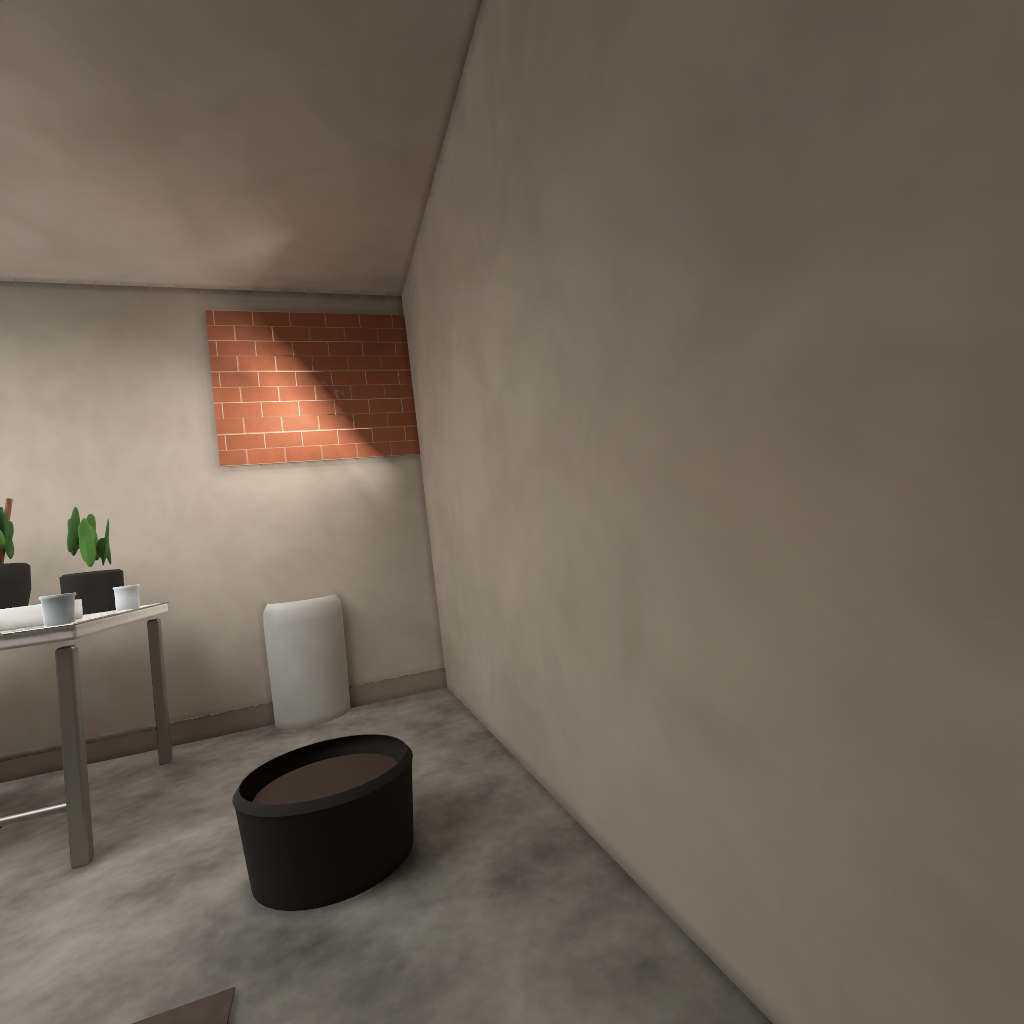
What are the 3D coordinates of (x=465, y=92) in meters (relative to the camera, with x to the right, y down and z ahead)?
(-0.162, -1.459, 1.841)

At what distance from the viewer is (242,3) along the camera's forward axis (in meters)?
1.538

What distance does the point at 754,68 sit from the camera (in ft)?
2.358

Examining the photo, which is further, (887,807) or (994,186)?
(887,807)

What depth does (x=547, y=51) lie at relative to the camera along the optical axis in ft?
4.130

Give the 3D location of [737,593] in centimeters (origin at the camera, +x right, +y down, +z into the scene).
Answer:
(36.0, 13.0, 84.6)

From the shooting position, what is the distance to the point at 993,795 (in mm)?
536

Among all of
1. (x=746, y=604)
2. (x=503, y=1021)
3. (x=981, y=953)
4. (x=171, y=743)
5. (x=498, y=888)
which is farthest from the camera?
(x=171, y=743)

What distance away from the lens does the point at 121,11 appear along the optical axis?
1.519 m

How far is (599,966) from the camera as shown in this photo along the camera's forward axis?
1024 mm

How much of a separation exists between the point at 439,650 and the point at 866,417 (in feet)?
9.629

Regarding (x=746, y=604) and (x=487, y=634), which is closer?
(x=746, y=604)

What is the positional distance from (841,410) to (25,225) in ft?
10.685

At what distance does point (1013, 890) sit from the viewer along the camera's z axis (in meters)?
0.528

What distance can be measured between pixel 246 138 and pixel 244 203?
39.9 cm

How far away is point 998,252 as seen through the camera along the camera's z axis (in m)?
0.489

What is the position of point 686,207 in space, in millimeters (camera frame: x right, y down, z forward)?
(286, -500, 869)

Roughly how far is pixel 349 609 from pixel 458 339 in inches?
67.98

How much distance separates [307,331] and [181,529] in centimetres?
133.7

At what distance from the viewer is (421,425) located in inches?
125.72

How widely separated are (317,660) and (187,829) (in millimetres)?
1079

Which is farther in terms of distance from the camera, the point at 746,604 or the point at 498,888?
the point at 498,888

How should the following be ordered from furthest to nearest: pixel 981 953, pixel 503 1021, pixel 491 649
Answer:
pixel 491 649 > pixel 503 1021 > pixel 981 953
